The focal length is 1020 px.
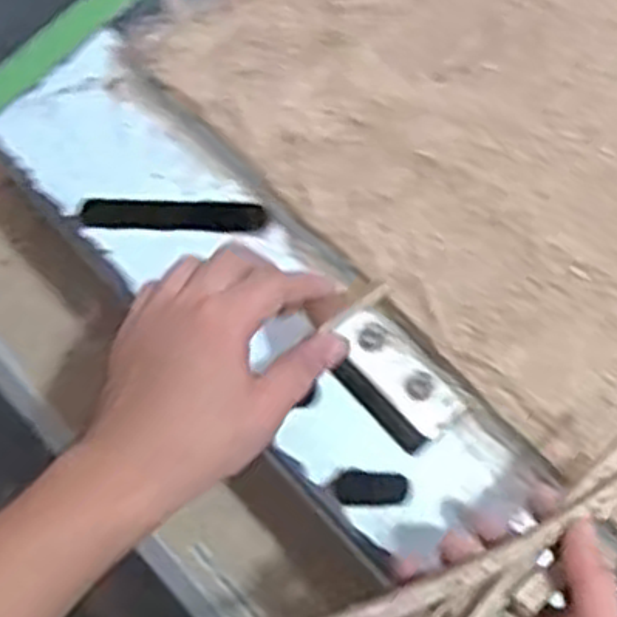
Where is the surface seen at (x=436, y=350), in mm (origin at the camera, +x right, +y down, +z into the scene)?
(80, 25, 653)

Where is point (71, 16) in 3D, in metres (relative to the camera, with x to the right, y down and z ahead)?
(-0.192, -0.237, 0.800)

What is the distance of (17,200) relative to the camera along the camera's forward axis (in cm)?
80.0

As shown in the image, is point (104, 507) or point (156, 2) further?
point (156, 2)

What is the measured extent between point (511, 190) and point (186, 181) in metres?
0.213

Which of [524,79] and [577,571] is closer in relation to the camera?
[577,571]

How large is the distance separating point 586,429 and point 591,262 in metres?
0.105

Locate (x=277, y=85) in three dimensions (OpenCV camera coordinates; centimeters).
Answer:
(-2.1, -15.0, 67.6)

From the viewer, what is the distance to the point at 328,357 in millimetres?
573

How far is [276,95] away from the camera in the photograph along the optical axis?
26.64 inches

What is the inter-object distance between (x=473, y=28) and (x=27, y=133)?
309mm

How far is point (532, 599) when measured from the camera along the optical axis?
528 mm

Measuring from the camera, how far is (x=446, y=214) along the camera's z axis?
65.9 centimetres

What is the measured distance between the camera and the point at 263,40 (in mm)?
679

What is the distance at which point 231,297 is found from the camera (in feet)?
1.745

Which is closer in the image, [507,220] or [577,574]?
[577,574]

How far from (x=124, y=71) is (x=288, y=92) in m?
0.114

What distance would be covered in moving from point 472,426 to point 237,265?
186mm

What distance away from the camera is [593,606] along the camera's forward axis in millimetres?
500

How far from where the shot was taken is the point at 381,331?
65.3 cm

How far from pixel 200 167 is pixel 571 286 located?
0.824 feet
